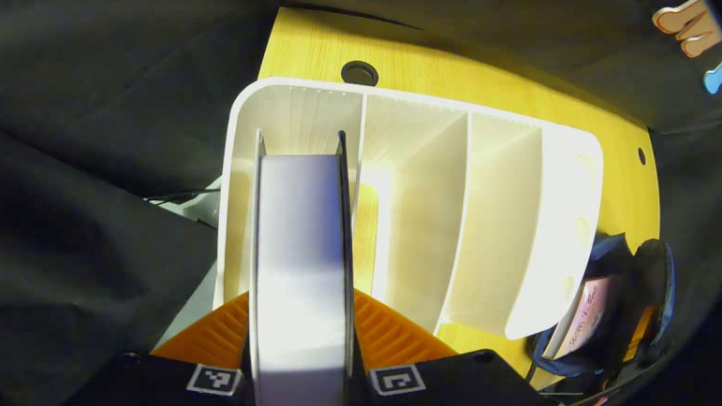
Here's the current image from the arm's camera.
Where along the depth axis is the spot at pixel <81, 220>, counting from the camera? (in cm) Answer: It's 34.9 centimeters away.
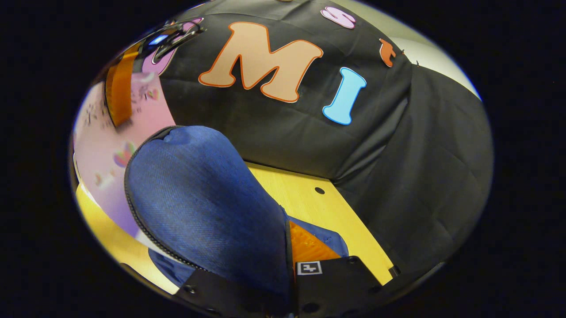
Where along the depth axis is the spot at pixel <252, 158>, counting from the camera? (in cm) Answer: It's 59.5 centimeters away.
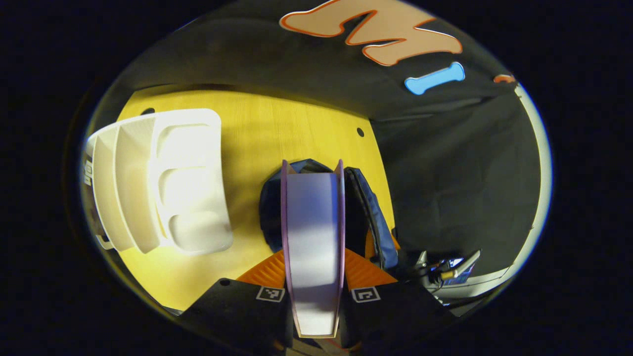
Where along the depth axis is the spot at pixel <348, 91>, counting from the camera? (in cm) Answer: It's 47.2 centimeters away.
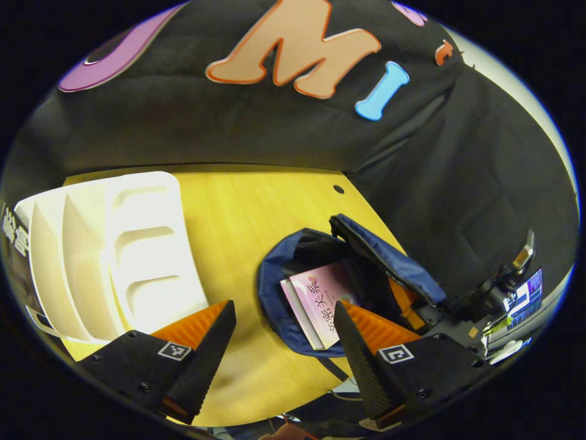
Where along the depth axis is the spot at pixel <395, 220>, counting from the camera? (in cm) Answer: It's 103.4 centimeters away.
